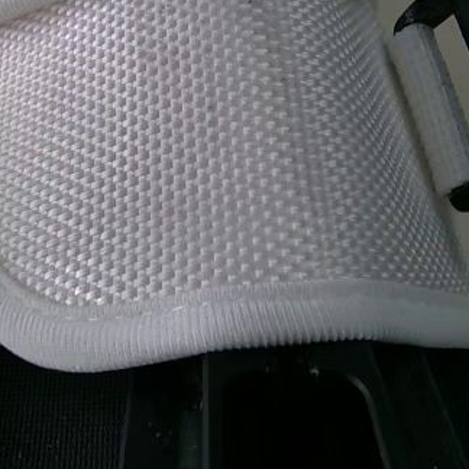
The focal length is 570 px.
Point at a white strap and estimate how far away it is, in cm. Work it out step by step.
Pixel: (452, 155)
Edges: (408, 26), (461, 182)
Apparent size = √((461 - 408)² + (182 - 26)²) = 165 px
True size ≈ 2.9 cm
Distance = focal length × true size / apparent size = 570 × 2.9 / 165 = 10.0 cm
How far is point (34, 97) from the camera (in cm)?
7.6
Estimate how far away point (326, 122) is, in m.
0.071
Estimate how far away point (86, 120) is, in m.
0.073
